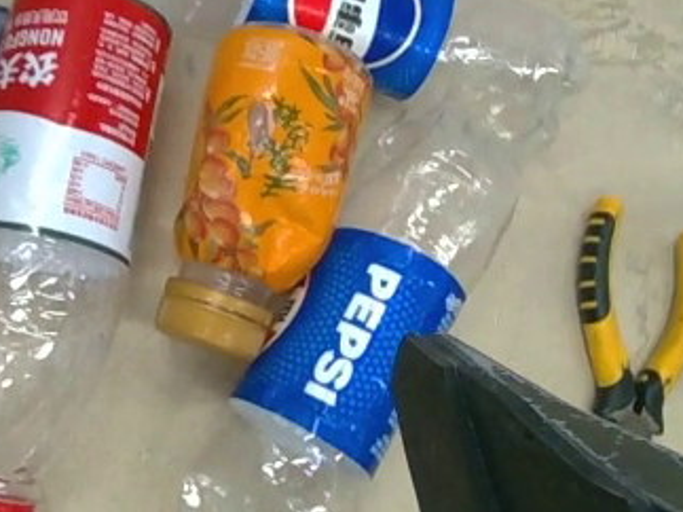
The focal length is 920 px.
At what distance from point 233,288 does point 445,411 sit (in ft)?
0.66

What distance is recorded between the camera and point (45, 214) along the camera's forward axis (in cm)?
28.2

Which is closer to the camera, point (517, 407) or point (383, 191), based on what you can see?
point (517, 407)

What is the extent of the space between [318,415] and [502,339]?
12.5cm

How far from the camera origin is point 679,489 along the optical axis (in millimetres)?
92

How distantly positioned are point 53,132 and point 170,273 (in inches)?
3.58

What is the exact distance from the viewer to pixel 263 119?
31.8 cm

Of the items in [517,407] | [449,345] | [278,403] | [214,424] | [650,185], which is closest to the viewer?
[517,407]

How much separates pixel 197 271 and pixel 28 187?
70mm

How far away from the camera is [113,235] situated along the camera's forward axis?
0.30 m

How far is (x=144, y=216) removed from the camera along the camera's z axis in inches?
14.20

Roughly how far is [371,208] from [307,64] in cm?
6.1

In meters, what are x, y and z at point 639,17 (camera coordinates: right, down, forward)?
(0.149, -0.122, 0.489)

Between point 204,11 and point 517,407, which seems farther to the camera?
point 204,11

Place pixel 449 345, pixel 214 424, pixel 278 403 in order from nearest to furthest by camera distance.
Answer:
pixel 449 345
pixel 278 403
pixel 214 424

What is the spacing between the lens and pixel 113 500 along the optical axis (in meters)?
0.34

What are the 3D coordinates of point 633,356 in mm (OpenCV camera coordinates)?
(129, 44, 444)

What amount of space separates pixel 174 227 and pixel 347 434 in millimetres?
96

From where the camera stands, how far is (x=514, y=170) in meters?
0.38

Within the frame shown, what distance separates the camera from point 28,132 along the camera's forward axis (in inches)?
11.26

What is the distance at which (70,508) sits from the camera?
0.33 m

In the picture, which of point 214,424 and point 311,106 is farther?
point 214,424

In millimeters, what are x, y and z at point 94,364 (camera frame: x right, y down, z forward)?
(-84, 37, 303)
